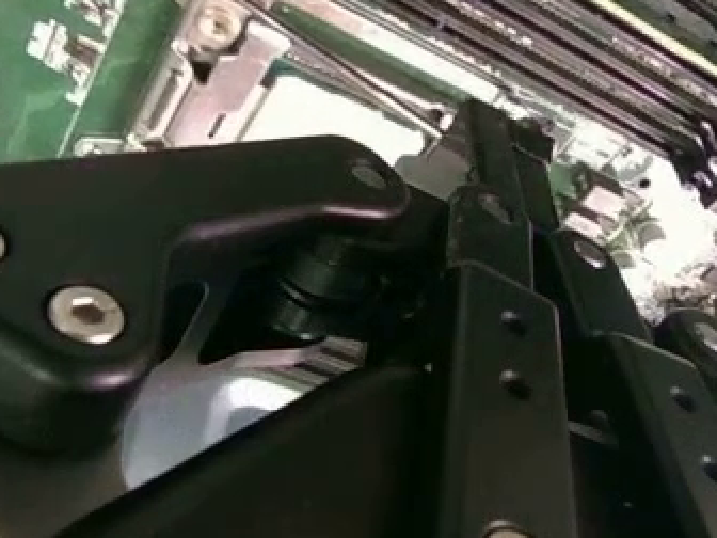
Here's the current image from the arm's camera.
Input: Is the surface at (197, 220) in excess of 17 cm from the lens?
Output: no
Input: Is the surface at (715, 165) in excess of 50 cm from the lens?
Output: no
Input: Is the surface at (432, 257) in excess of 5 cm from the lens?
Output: yes
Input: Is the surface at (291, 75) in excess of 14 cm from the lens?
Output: yes
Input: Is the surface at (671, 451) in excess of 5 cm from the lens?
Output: yes
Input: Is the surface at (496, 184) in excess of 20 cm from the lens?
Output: no
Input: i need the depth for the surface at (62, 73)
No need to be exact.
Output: I'd say 20 cm.
